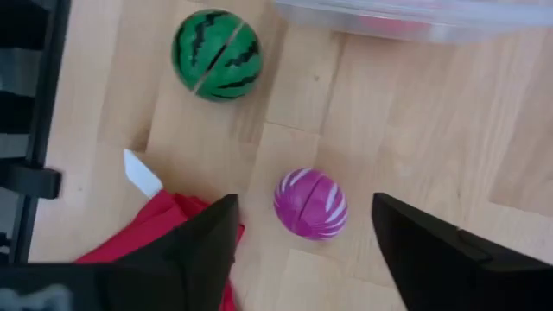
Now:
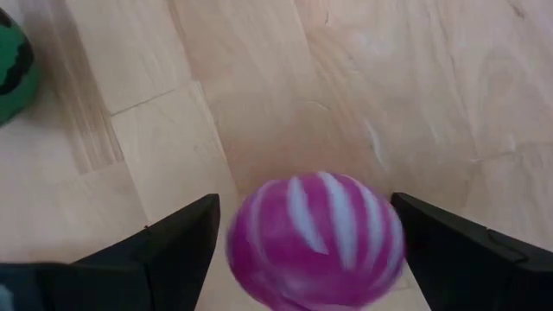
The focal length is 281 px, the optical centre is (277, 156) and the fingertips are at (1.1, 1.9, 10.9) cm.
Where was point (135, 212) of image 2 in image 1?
[245, 172]
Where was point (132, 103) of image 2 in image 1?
[281, 123]
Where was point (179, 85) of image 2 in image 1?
[309, 130]
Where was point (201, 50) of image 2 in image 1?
[330, 123]
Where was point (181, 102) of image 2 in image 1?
[305, 139]
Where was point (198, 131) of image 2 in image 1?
[305, 156]
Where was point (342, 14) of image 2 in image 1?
[399, 149]
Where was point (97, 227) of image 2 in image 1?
[218, 168]
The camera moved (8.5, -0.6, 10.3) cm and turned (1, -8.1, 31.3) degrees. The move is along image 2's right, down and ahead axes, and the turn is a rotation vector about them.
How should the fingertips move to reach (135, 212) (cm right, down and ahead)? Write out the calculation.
In image 1: (245, 172)
Lens distortion: small
Corrected for the turn = (245, 172) rotated by (-1, 8.1, -31.3) degrees = (297, 180)
Disparity in x = 297 - 135 = 162 px
Pixels from centre = 297 - 277 = 20 px
Depth = (focal length × move right - pixels from centre × move ahead) / disparity = (281 × 8.5 - 20 × 10.3) / 162 = (2388.5 - 206) / 162 = 2182.5 / 162 = 13.5 cm
Right of the camera = (x - centre x) × depth / focal length = (135 - 277) × 13.5 / 281 = -6.8 cm
Down from the camera = (y - centre y) × depth / focal length = (212 - 156) × 13.5 / 281 = 2.7 cm
Offset = (right, down, depth) - fingertips = (-6.8, 2.7, 13.5) - (1.1, 1.9, 10.9) = (-7.9, 0.8, 2.6) cm
Between the fingers? no
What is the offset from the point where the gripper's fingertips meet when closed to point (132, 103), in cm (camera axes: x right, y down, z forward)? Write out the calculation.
In image 1: (281, 123)
Lens distortion: small
Corrected for the turn = (281, 123) rotated by (-1, 8.1, -31.3) degrees = (302, 120)
Disparity in x = 302 - 132 = 170 px
Pixels from centre = 302 - 277 = 25 px
Depth = (focal length × move right - pixels from centre × move ahead) / disparity = (281 × 8.5 - 25 × 10.3) / 170 = (2388.5 - 257.5) / 170 = 2131 / 170 = 12.5 cm
Right of the camera = (x - centre x) × depth / focal length = (132 - 277) × 12.5 / 281 = -6.5 cm
Down from the camera = (y - centre y) × depth / focal length = (103 - 156) × 12.5 / 281 = -2.4 cm
Offset = (right, down, depth) - fingertips = (-6.5, -2.4, 12.5) - (1.1, 1.9, 10.9) = (-7.6, -4.3, 1.6) cm
Between the fingers? no
